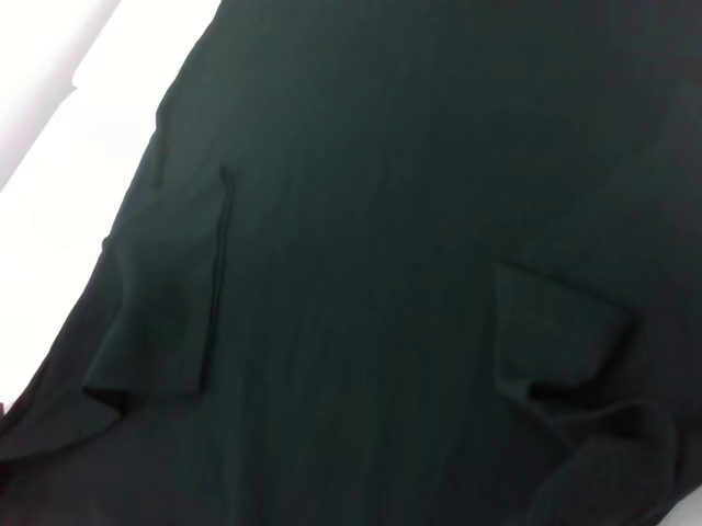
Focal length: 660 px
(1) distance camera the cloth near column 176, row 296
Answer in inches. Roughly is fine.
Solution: 17 inches
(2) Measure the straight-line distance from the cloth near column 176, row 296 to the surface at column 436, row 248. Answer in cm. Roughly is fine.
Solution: 19 centimeters
